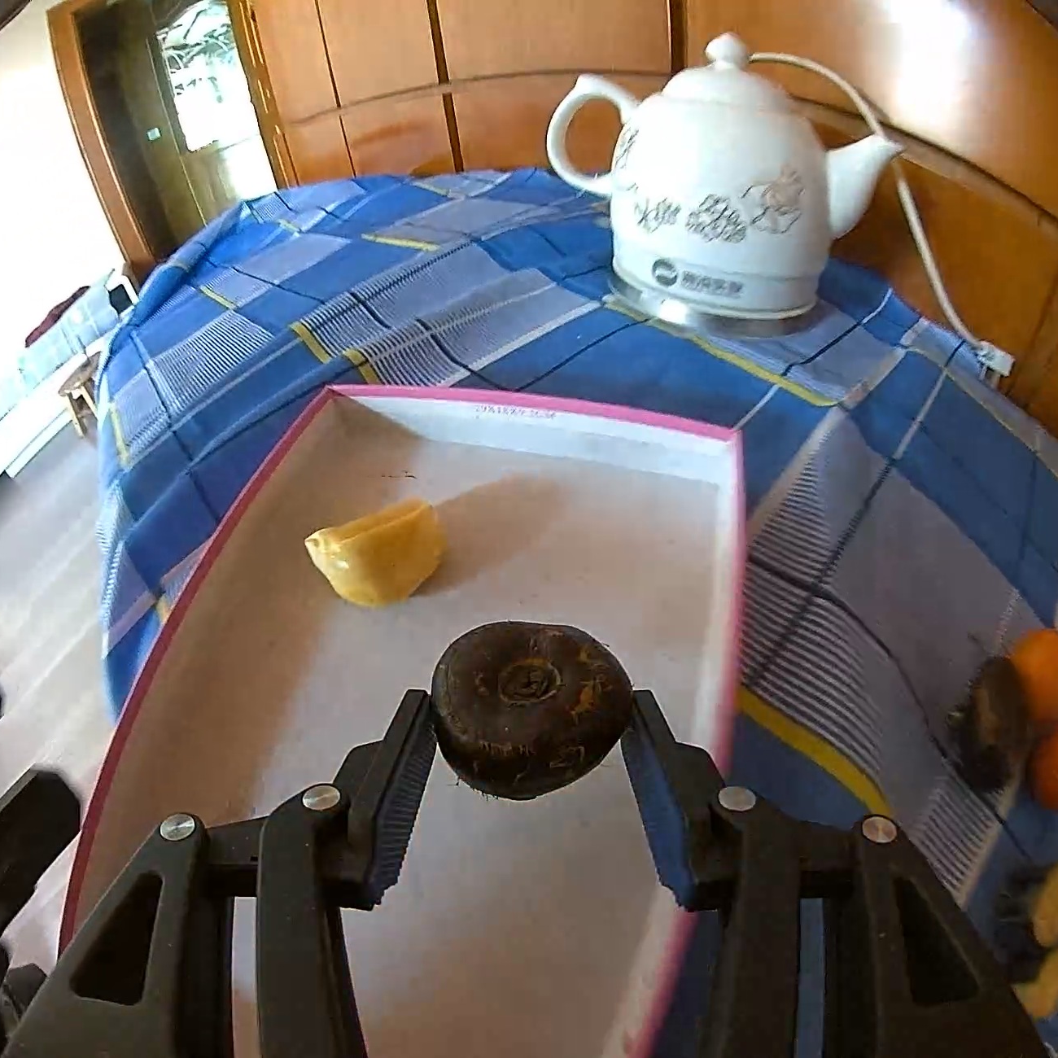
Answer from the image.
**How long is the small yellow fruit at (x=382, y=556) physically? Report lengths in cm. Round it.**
4 cm

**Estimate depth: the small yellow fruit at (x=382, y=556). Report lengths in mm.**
161 mm

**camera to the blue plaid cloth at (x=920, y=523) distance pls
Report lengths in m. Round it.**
0.18 m

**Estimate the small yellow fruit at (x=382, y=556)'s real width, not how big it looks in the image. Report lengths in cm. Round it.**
3 cm

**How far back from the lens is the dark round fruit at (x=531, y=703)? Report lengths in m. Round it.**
0.10 m

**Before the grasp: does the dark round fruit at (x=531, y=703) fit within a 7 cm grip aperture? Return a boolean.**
true

